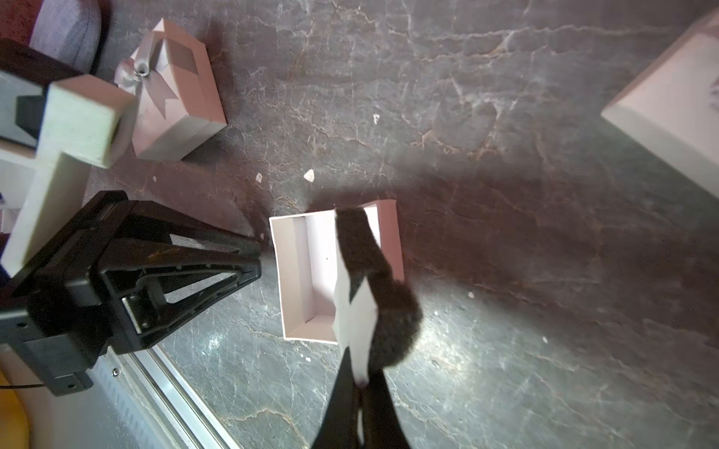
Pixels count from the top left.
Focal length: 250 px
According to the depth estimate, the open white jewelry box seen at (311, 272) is 18.6 cm from the camera.
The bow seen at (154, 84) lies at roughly 18.9 cm from the camera.
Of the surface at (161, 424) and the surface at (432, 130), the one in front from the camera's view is the surface at (432, 130).
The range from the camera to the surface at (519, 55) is 12.7 cm.
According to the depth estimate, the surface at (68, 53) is 27.0 cm from the camera.
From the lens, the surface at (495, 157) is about 13.4 cm away.
